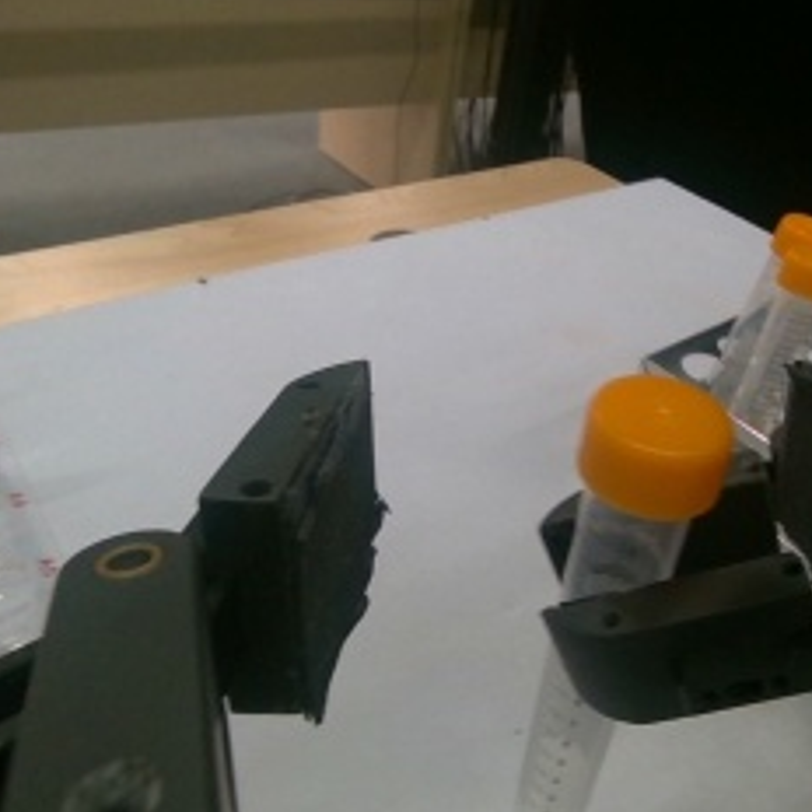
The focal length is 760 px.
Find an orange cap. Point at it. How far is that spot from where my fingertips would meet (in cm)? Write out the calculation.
Where the fingertips would meet: pixel (567, 419), depth ≈ 11.2 cm
Orange cap: pixel (656, 432), depth ≈ 10.9 cm
Ahead = object depth - fingertip depth = 10.9 - 11.2 = -0.3 cm
Right of the fingertips ≈ 1.3 cm
Down from the fingertips ≈ 0.2 cm
Straight-line distance = √(ahead² + right² + down²) = √((-0.3)² + 1.3² + 0.2²) = 1.3 cm
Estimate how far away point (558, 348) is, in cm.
40.5
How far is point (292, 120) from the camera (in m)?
2.480
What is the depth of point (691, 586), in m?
0.113
